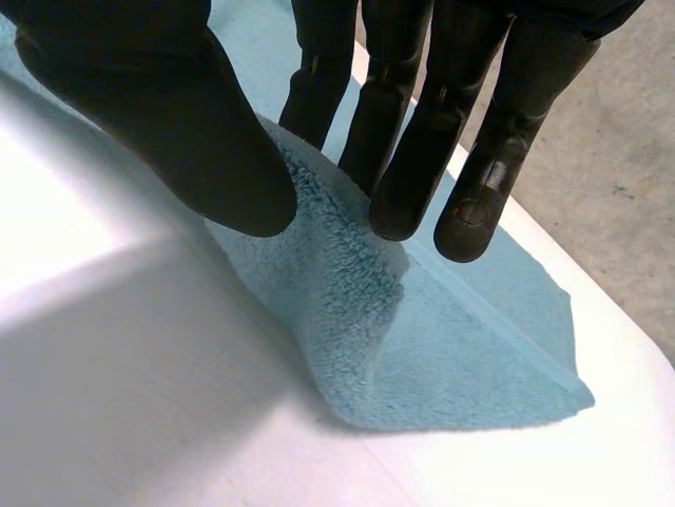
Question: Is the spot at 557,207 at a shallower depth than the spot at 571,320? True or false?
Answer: false

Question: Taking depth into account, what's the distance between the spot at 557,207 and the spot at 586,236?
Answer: They're about 58 mm apart.

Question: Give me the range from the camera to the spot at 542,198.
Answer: 610 mm.

